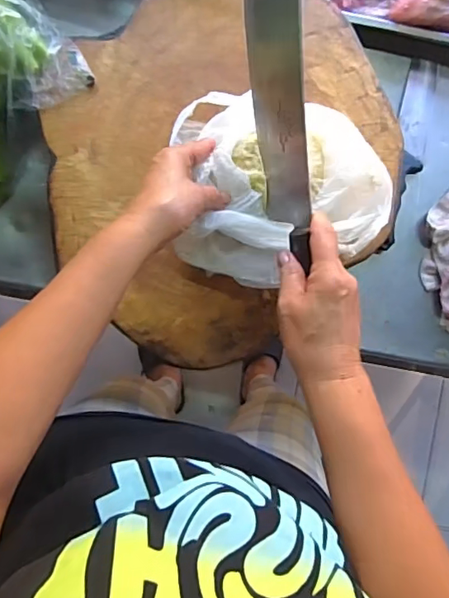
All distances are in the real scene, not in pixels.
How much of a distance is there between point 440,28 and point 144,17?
1.211ft

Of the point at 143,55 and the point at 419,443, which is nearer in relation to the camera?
the point at 143,55

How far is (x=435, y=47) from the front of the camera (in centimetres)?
67.0

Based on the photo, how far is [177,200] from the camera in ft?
1.406

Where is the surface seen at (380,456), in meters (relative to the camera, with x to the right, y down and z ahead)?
(0.119, 0.119, 0.400)

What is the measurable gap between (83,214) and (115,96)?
0.439 feet

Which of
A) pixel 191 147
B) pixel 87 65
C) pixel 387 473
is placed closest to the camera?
pixel 387 473

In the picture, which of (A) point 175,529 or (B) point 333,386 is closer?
(A) point 175,529

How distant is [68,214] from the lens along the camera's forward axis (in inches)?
22.00

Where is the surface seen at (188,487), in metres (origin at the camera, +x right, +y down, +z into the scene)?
(-0.021, 0.110, 0.314)

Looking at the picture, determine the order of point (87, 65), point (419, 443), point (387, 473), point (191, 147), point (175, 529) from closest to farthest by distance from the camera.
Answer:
point (175, 529) → point (387, 473) → point (191, 147) → point (87, 65) → point (419, 443)

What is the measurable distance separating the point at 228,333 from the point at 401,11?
0.454 metres

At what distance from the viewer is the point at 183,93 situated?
22.03 inches

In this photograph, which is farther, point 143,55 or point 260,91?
point 143,55

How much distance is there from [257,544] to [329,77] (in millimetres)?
488

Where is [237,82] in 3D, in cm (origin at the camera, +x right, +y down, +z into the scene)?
(1.4, -24.0, 55.8)

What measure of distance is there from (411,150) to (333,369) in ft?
1.349

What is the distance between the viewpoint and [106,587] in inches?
9.15

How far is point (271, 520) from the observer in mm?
309

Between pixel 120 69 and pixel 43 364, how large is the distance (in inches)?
13.75

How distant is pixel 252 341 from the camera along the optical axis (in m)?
0.585

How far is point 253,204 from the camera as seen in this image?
50.1 centimetres

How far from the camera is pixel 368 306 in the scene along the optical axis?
0.706 m
